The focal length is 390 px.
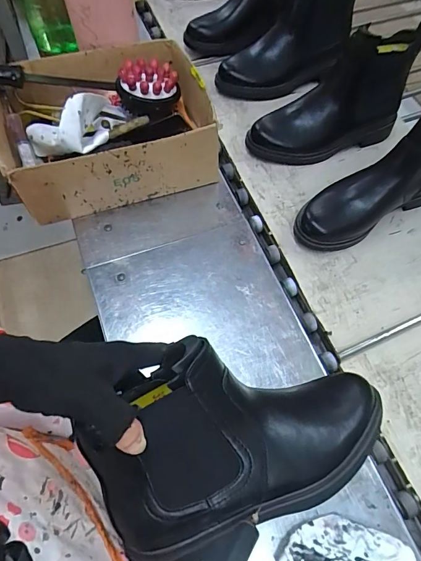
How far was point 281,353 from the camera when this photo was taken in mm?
461

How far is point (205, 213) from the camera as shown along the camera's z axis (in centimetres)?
56.1

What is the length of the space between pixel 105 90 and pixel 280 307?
0.398 metres

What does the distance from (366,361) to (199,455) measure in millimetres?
285

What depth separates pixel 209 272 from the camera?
0.514m

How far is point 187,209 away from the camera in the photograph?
1.864 ft

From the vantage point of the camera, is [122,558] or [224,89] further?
[224,89]

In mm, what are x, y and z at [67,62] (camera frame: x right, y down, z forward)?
(-207, -317, 582)

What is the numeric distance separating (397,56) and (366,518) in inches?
24.17

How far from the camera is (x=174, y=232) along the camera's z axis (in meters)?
0.543

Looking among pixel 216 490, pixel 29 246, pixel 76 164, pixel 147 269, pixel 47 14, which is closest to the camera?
pixel 216 490

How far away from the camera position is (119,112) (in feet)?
1.989

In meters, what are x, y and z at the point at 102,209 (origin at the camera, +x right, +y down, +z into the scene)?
(-0.152, -0.101, 0.558)

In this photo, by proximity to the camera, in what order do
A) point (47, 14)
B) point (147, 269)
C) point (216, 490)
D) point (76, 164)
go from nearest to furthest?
1. point (216, 490)
2. point (76, 164)
3. point (147, 269)
4. point (47, 14)

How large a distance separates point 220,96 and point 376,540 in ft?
2.338

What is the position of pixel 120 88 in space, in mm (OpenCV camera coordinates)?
(-127, -273, 565)

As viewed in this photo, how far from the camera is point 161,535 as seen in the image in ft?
0.969

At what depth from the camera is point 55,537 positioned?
0.891 ft

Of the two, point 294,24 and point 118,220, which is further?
point 294,24

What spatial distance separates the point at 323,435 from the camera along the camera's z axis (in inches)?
13.47

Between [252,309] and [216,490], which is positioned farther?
[252,309]

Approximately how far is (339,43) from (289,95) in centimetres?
11.6

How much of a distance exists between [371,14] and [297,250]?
671mm
